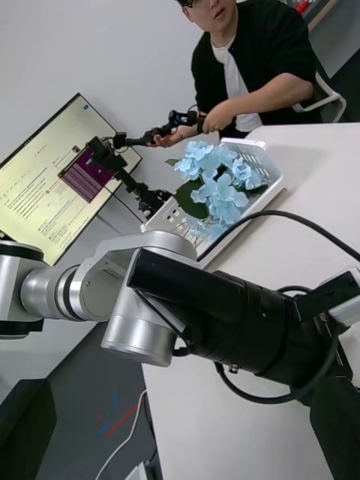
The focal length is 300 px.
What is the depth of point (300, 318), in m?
0.282
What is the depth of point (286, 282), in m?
0.514
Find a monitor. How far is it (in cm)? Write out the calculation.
Position in the image: (50, 189)
Endpoints: (18, 148), (96, 213)
Span in the image = √((96 - 18)² + (213 - 148)²) = 102 px
Physical span ≈ 63.9 cm
Distance from the camera = focal length · physical span / span in the image = 300 · 63.9 / 102 = 187.9 cm
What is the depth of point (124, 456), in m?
1.527
